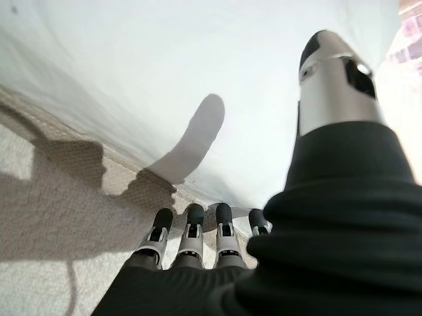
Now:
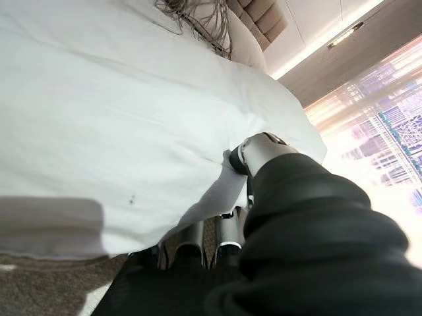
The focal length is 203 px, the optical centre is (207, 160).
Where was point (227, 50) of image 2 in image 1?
out of view
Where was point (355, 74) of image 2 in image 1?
out of view
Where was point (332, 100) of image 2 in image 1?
out of view
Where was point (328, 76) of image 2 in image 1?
out of view
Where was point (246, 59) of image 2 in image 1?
out of view
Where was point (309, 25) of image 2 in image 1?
out of view
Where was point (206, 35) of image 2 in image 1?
out of view
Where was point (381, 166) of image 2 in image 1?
out of view
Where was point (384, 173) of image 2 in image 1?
out of view
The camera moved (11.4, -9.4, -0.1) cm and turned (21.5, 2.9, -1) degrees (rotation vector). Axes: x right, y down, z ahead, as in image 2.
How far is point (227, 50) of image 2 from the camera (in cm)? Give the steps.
Same point in image 1: out of view, so can't triangulate
Depth by eye ≈ 123.1 cm
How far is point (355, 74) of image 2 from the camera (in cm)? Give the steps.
Same point in image 1: out of view, so can't triangulate
Depth by eye ≈ 211.9 cm
